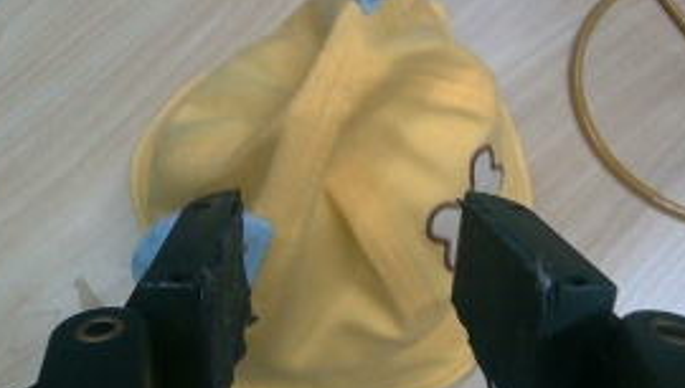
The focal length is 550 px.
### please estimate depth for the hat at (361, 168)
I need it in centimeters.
It's about 18.8 cm away.

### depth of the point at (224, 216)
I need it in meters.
Roughly 0.095 m from the viewpoint.

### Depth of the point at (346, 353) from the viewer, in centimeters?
Roughly 20.5 cm from the viewpoint.

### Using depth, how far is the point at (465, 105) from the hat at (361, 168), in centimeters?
Approximately 4.2 cm.

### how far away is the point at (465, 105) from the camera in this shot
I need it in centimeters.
The depth is 19.4 cm.

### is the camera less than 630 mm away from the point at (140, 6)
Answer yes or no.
Yes

